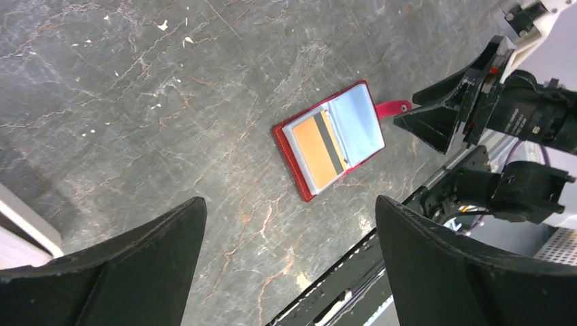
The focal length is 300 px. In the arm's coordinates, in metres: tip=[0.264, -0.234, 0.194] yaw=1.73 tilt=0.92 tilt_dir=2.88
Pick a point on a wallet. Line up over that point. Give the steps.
Wallet: at (329, 138)
Going straight down, the gripper lands at: (207, 171)
Gap right in the image ≈ 0.151 m
Gap up in the image ≈ 0.034 m
Image right, in the arm's axes = (cos(yaw), sin(yaw)) = (cos(1.73), sin(1.73)) = (-0.159, 0.987)
Image up, in the arm's axes = (-sin(yaw), cos(yaw)) = (-0.987, -0.159)
Move = gap right * image right + gap up * image up = 0.151 * (-0.159, 0.987) + 0.034 * (-0.987, -0.159) = (-0.058, 0.144) m
Goal = tip + move = (0.264, -0.234) + (-0.058, 0.144) = (0.206, -0.090) m
Distance to move = sqrt((-0.058)^2 + 0.144^2) = 0.155 m
Already lined up (within 0.02 m)? 0.155 >= 0.02, so no
